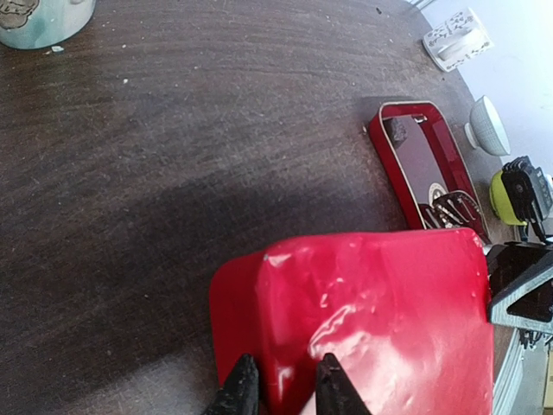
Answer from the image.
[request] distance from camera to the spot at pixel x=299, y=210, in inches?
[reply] The spot at pixel x=299, y=210 sits about 7.4 in away.
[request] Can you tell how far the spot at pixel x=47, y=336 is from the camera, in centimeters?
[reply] Somewhere near 9.5 cm.
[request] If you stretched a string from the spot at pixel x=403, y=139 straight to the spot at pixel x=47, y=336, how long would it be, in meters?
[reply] ~0.303 m
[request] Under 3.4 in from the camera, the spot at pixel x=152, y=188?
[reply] no
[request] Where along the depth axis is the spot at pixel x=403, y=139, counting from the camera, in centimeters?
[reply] About 25.6 cm from the camera.
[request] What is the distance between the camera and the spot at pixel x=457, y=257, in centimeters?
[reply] Close to 16.4 cm.
